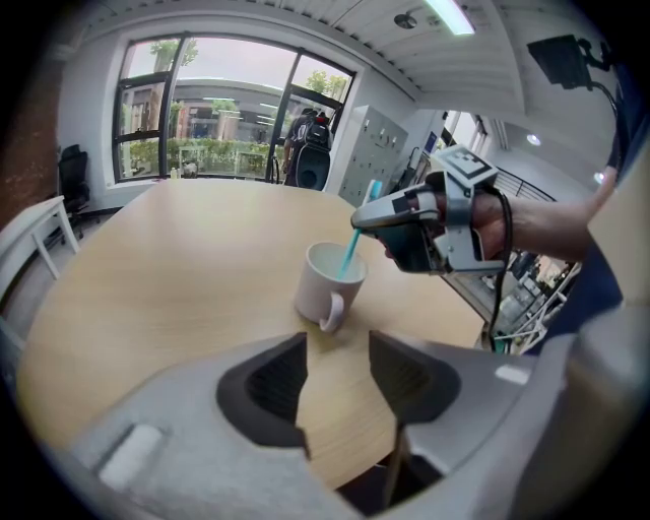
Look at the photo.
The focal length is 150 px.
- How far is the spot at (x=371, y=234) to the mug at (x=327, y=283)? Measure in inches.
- around 4.0 inches
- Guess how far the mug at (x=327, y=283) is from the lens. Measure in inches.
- around 6.3 inches
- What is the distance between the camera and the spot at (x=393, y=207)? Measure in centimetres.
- around 16.1 centimetres
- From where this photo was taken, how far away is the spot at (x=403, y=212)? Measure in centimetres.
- around 15.5 centimetres
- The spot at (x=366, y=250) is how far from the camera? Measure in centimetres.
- around 42.1 centimetres
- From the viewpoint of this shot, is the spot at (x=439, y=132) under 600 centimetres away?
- yes
